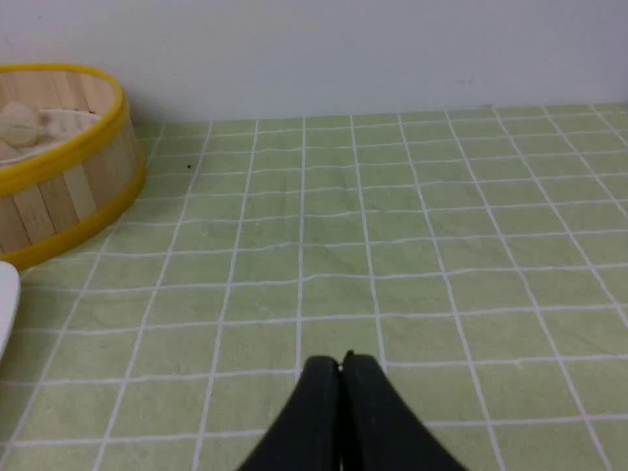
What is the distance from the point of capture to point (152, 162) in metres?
0.548

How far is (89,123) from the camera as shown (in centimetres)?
54.4

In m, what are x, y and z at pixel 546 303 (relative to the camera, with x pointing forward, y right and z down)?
(0.355, 0.140, 0.041)

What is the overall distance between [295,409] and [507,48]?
1.735 feet

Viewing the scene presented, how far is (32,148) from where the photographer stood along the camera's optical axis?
0.510m

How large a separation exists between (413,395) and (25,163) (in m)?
0.291

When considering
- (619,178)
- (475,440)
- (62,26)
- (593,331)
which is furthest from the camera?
(62,26)

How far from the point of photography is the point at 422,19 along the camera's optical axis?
536 millimetres

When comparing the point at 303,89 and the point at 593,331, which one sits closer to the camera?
the point at 593,331

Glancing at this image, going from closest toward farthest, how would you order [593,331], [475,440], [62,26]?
[475,440], [593,331], [62,26]

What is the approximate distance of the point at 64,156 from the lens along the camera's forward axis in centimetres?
41.5

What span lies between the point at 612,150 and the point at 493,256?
188mm

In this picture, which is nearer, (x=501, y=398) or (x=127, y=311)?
(x=501, y=398)

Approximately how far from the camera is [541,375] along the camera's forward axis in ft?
1.016

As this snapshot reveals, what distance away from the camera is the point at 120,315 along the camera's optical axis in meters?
0.372

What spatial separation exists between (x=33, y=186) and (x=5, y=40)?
24.6cm

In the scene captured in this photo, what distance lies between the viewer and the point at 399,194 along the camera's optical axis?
1.540 feet

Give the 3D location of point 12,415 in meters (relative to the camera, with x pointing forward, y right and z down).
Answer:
(0.312, -0.158, 0.094)

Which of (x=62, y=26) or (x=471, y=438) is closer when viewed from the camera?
(x=471, y=438)

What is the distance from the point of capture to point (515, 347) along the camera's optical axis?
32.8cm

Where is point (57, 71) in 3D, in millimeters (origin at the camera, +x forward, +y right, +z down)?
(560, -238, -152)

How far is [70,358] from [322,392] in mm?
289

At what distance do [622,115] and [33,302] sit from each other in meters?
0.521
